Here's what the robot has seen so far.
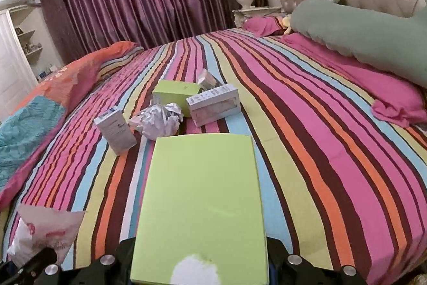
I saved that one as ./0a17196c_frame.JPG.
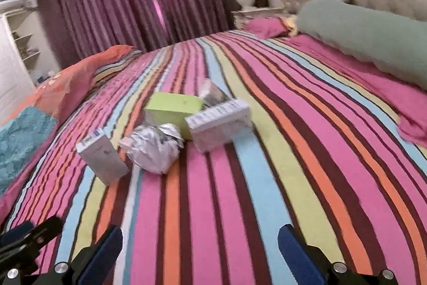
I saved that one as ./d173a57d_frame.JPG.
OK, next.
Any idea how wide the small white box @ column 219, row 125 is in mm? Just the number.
54
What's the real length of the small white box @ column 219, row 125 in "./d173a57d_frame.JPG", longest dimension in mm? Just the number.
84
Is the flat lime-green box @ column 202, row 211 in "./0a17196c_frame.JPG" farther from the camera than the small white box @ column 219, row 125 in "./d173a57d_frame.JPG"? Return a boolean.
false
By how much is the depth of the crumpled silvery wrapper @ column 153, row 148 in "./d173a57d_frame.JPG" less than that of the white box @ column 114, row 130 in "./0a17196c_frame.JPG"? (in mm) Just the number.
71
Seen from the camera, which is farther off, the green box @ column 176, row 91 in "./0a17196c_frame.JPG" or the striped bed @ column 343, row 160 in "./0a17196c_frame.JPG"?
green box
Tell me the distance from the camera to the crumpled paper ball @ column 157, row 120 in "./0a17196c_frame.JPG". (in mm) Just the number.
289
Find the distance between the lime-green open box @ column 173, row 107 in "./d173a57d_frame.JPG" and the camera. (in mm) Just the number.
271
